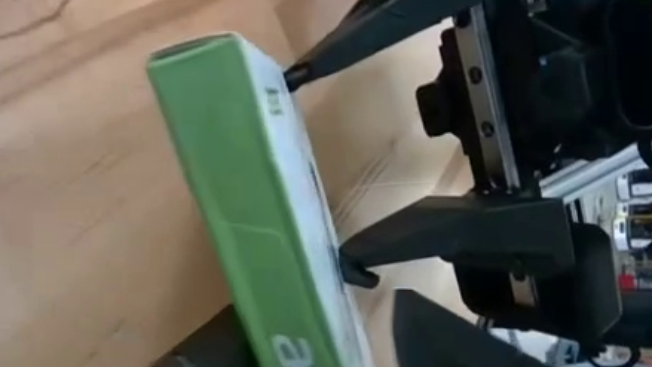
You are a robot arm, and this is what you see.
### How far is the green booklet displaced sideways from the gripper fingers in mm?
Just about 21 mm left.

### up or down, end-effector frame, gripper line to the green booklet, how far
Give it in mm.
Moving 49 mm up aligns it.

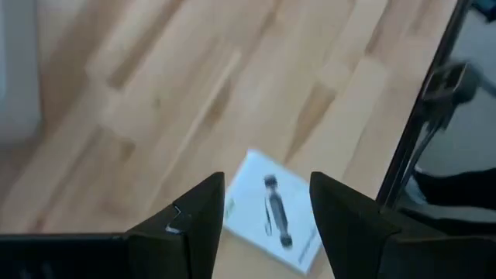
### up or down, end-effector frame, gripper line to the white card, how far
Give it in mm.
Moving 114 mm down aligns it.

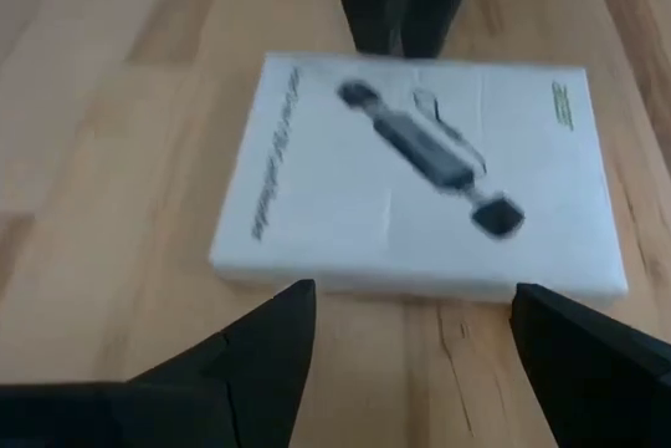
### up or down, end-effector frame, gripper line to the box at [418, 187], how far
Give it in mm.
Moving 24 mm up aligns it.

